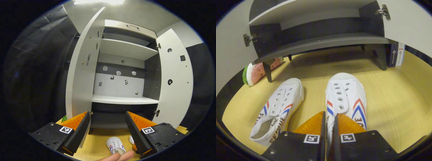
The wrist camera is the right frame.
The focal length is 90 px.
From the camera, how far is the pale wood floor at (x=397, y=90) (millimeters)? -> About 170 mm.
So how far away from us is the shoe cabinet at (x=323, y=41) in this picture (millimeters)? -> About 213 mm.
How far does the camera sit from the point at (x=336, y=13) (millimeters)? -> About 316 mm.
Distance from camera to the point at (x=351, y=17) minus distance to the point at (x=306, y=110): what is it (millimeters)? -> About 122 mm.
